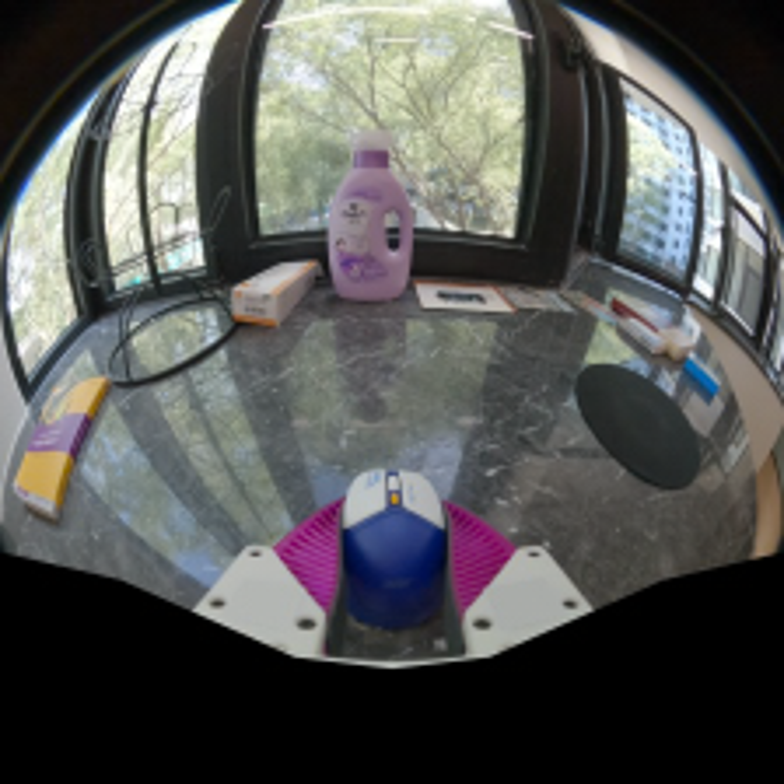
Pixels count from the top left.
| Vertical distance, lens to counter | 19.4 cm |
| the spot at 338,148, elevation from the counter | 26.3 cm |
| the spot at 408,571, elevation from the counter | 6.7 cm |
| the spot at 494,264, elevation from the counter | 4.0 cm |
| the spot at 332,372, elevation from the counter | 0.0 cm |
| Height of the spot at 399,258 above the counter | 6.8 cm |
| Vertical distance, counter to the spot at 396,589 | 6.2 cm |
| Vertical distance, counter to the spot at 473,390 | 0.0 cm |
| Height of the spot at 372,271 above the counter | 5.2 cm |
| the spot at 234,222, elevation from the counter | 13.9 cm |
